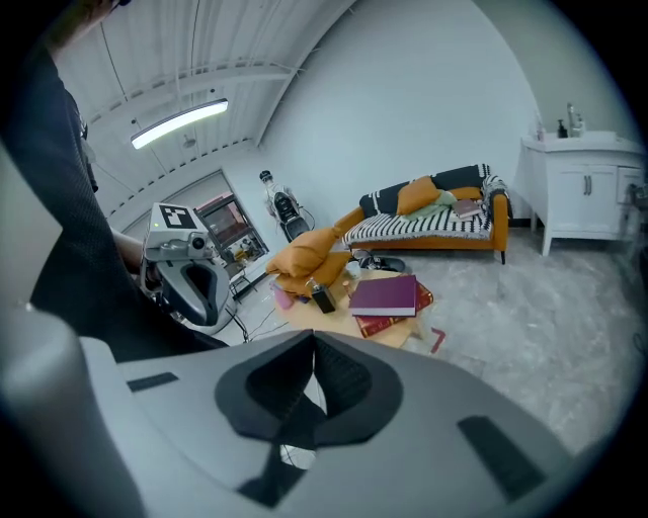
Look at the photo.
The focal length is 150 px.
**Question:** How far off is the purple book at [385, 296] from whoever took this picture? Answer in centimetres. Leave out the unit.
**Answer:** 48.6

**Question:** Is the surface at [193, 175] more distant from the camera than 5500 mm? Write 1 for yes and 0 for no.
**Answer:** 0

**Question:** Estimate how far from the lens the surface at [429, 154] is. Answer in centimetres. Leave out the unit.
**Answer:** 114.8

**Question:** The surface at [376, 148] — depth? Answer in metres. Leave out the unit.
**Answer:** 1.525

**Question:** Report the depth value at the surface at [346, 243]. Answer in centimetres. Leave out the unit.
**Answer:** 187.7

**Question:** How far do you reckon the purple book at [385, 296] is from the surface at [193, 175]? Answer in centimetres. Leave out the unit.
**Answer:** 380.4

